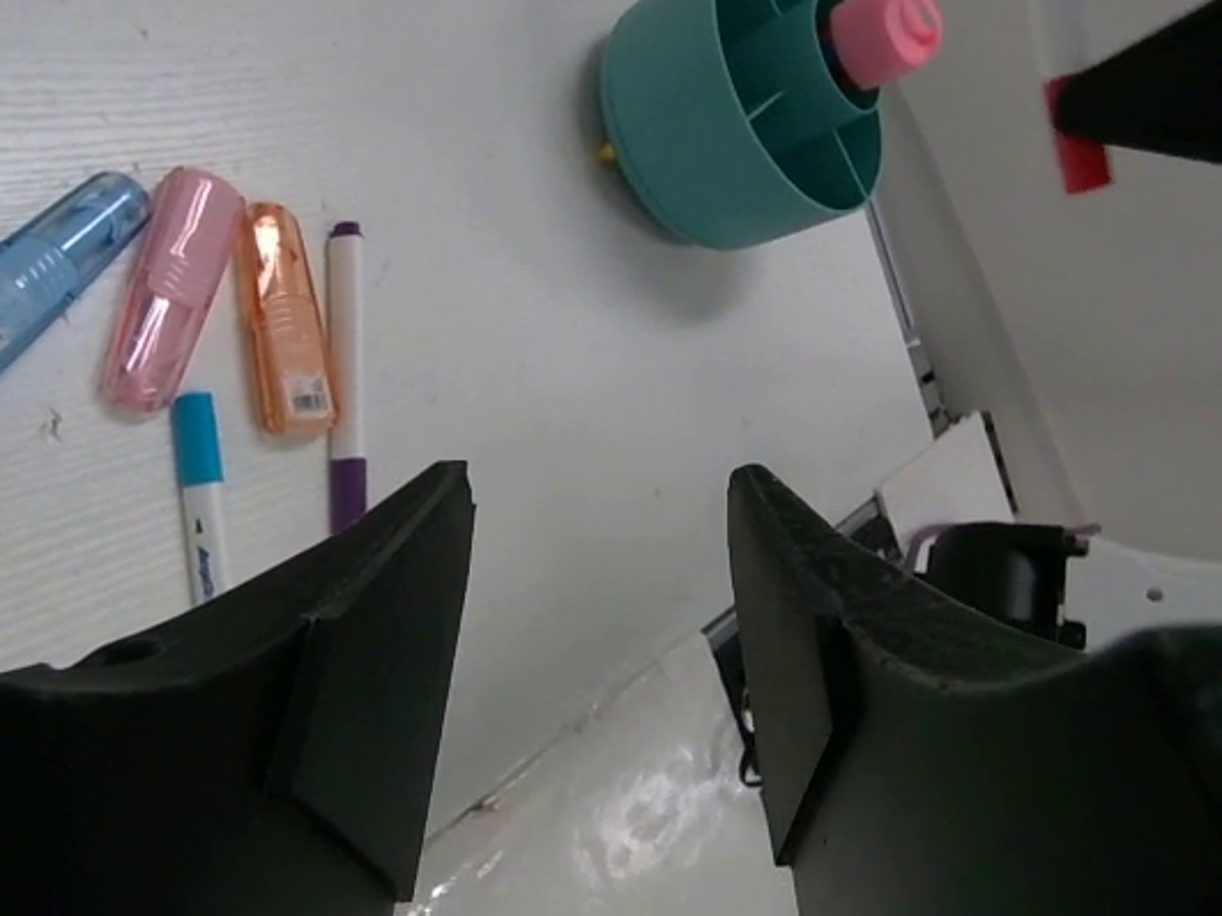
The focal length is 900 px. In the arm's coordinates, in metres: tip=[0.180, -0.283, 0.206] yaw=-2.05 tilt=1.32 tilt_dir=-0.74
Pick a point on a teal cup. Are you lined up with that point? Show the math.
Teal cup: at (730, 93)
Spot straight below the gripper: (167, 575)
Error right in the image ≈ 0.172 m
Error up in the image ≈ 0.218 m
Image right, in the arm's axes = (cos(yaw), sin(yaw)) = (cos(-2.05), sin(-2.05)) = (-0.461, -0.887)
Image up, in the arm's axes = (-sin(yaw), cos(yaw)) = (0.887, -0.461)
Move = error right × image right + error up × image up = 0.172 × (-0.461, -0.887) + 0.218 × (0.887, -0.461) = (0.114, -0.253) m
New position = tip + move = (0.180, -0.283) + (0.114, -0.253) = (0.294, -0.536) m
Distance to move = √(0.114² + (-0.253)²) = 0.277 m
Lined up (within 0.02 m)? 0.277 ≥ 0.02, so no
